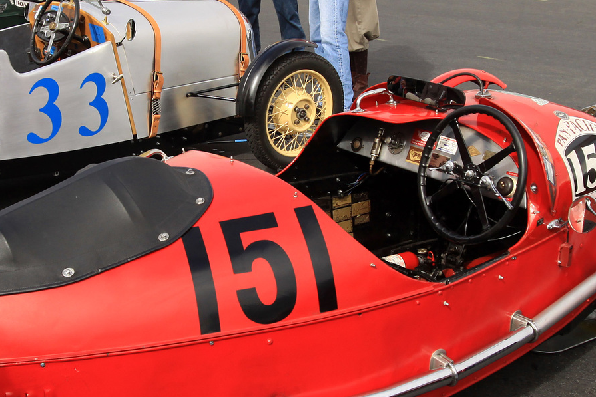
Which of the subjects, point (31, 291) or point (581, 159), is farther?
point (581, 159)

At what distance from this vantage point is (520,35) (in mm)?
11144

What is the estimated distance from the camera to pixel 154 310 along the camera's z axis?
101 inches

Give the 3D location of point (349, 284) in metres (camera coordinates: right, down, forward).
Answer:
(0.16, 0.28, 2.88)

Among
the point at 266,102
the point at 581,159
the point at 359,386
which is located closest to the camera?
the point at 359,386

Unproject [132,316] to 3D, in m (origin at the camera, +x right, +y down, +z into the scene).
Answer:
(-0.48, 0.34, 2.55)

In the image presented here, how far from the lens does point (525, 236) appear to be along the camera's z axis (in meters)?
3.36

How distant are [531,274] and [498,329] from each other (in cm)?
26

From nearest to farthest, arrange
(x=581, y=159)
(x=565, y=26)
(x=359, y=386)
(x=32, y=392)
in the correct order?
(x=32, y=392) → (x=359, y=386) → (x=581, y=159) → (x=565, y=26)

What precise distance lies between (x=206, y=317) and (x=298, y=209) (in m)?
0.51

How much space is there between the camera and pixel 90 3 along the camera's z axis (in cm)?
542

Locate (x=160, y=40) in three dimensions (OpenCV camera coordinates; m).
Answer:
(-0.86, -0.99, 5.54)

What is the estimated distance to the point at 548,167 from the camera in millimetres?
3399

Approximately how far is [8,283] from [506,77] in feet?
23.2

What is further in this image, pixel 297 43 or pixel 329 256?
pixel 297 43

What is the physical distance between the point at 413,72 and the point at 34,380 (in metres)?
7.14

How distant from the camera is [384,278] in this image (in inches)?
116

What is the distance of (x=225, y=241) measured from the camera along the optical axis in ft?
9.02

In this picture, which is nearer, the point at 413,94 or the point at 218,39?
the point at 413,94

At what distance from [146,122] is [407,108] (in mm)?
2214

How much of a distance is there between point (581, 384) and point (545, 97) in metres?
4.67

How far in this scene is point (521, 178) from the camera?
3374mm

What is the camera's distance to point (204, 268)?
2.68 m
